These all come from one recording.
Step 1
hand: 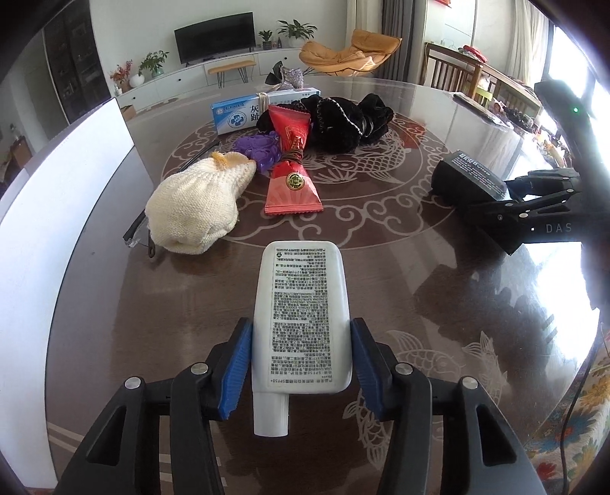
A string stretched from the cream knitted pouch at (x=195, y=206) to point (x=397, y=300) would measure 0.14 metres.
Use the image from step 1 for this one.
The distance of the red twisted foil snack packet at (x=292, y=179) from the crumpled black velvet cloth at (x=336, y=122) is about 0.08 metres.
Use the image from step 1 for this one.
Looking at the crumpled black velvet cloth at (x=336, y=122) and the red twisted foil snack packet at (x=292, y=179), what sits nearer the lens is the red twisted foil snack packet.
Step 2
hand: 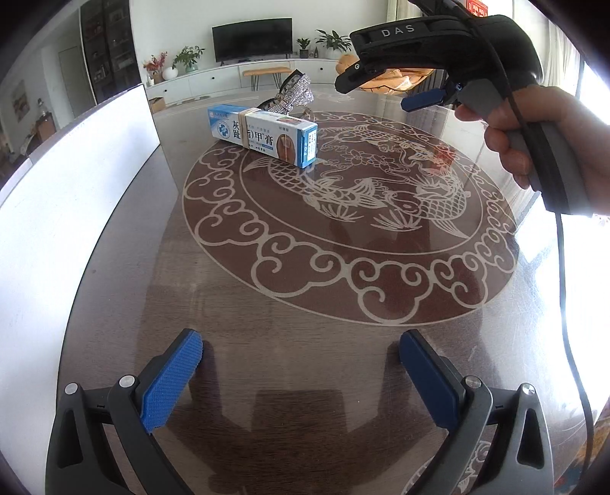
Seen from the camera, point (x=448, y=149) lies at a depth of 0.25 metres.
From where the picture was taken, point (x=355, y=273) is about 0.14 metres away.
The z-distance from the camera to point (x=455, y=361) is 0.10 metres.
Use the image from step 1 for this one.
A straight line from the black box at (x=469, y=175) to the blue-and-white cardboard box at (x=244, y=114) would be 0.25 metres long.
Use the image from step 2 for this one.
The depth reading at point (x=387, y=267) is 0.14 metres.
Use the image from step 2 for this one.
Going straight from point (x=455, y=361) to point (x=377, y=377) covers 0.05 metres.
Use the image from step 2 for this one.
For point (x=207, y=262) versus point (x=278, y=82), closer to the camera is point (x=207, y=262).
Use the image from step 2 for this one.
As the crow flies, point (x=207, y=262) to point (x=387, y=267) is 0.11 metres.
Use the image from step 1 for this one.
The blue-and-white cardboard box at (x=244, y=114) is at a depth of 0.24 metres.
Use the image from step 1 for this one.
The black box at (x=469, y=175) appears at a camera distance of 0.15 metres.
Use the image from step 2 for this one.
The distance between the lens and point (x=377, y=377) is 0.10 metres.
